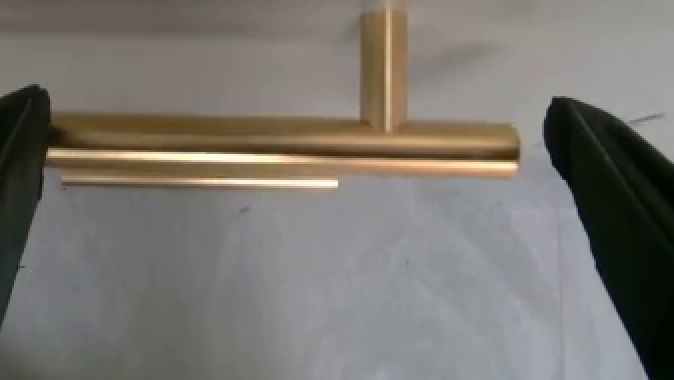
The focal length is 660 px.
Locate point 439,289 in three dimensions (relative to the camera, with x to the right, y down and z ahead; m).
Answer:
(0.083, 0.082, 0.575)

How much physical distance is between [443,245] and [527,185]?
0.090 metres

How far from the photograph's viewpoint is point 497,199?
22.85 inches

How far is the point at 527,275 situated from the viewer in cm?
58.5

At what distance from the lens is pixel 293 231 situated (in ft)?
1.809

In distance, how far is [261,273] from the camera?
548 mm

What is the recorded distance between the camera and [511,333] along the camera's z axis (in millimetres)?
582

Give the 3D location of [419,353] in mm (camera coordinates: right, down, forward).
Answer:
(65, 134, 571)

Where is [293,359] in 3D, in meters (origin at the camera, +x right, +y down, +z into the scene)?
(-0.038, 0.138, 0.553)

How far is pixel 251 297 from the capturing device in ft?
1.796

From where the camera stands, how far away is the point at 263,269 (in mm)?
548

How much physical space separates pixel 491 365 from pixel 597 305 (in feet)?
0.342

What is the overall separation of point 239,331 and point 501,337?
0.219 meters

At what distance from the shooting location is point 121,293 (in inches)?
20.78

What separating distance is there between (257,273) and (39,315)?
181mm

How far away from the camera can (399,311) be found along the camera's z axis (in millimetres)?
569

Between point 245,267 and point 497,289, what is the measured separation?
0.213m
